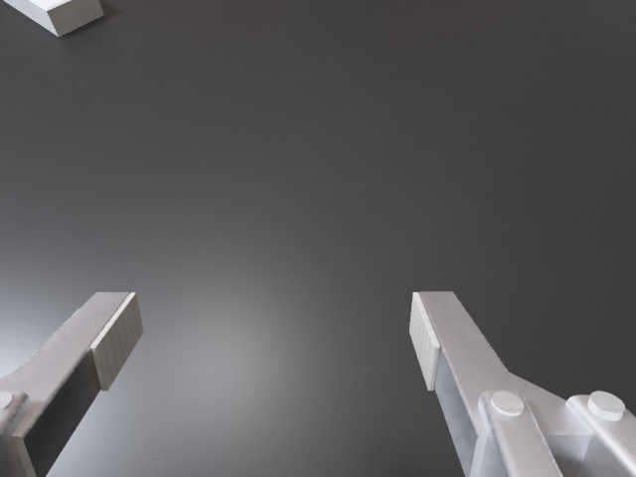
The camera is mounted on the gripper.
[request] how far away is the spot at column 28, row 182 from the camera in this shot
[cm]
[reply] 23.4 cm.
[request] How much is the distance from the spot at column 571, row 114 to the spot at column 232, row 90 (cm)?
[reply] 22.0 cm.
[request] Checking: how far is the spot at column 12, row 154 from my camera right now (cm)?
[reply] 24.5 cm.
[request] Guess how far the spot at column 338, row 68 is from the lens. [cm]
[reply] 30.1 cm.
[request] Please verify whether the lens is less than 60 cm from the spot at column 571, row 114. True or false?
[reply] True.
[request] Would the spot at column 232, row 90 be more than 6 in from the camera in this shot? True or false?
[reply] True.
